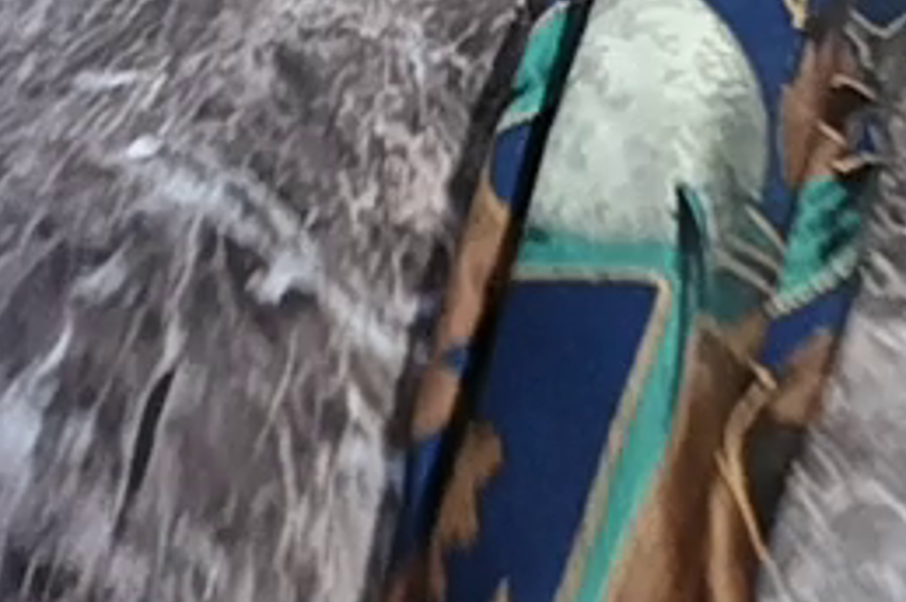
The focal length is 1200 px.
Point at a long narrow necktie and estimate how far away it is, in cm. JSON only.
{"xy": [645, 309], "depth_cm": 12.5}
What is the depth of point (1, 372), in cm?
13.5
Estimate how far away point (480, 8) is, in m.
0.162
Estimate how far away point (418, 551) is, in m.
0.123
